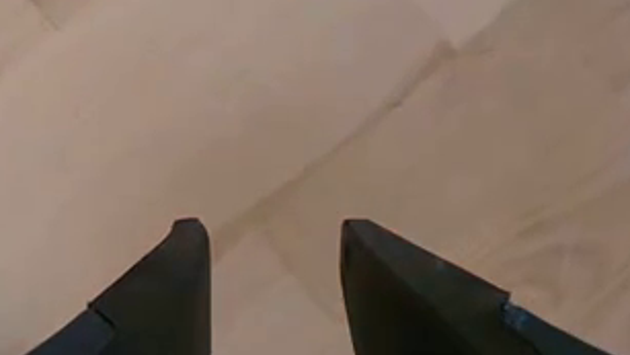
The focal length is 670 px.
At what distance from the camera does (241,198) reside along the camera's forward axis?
0.228 metres

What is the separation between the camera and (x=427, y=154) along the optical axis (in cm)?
23.7

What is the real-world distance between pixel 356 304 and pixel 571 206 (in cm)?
16.5

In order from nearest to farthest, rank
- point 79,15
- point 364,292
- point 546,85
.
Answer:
1. point 364,292
2. point 79,15
3. point 546,85

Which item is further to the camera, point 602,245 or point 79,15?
point 602,245

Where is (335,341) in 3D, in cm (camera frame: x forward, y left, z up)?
(23.7, -0.6, -5.6)

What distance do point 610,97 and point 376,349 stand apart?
184 millimetres

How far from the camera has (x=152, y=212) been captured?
0.224 meters

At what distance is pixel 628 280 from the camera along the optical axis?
9.85 inches

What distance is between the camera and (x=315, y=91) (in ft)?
0.752

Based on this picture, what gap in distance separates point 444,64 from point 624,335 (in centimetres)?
11.3

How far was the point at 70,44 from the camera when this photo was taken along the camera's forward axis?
216mm

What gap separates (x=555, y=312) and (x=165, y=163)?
14.4 cm

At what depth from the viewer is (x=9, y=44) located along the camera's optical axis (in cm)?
21.3

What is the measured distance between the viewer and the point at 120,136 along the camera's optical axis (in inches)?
8.68

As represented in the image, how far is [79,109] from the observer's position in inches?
8.57

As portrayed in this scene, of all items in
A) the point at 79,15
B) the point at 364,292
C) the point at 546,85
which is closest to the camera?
the point at 364,292

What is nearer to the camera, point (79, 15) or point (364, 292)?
point (364, 292)

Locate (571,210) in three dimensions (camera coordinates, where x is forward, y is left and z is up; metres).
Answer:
(0.245, -0.087, -0.011)

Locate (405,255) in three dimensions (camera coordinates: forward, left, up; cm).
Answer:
(9.4, -1.2, -1.0)

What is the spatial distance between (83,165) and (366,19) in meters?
0.109

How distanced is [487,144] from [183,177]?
0.105 metres
